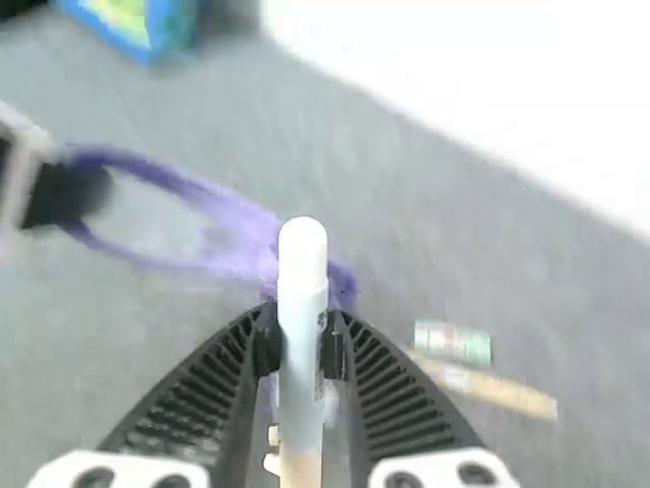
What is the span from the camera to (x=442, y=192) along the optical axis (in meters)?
0.47

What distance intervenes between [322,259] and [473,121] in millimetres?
426

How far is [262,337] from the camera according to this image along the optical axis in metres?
0.12

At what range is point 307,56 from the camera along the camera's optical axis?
1.922ft

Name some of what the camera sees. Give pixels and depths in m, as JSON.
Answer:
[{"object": "white pen", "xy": [301, 276], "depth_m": 0.119}, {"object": "yellow pencil", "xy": [497, 390], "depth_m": 0.344}, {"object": "blue-green box", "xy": [133, 19], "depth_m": 0.562}]

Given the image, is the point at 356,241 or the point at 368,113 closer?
the point at 356,241

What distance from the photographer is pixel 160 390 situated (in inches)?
3.60

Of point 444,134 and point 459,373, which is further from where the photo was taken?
point 444,134

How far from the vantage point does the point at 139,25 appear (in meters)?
0.56

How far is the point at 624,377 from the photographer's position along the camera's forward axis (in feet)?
1.18

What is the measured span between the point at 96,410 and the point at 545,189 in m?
0.46

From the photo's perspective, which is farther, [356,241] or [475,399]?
[356,241]

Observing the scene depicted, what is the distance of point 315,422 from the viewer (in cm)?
13.9

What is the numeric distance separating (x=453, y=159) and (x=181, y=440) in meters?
0.47

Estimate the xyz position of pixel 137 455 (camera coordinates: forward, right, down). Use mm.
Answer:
(76, -32, 35)

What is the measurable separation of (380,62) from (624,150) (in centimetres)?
26.7

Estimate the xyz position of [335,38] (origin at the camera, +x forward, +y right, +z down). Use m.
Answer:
(0.545, 0.001, -0.245)

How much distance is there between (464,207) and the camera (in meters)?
0.46
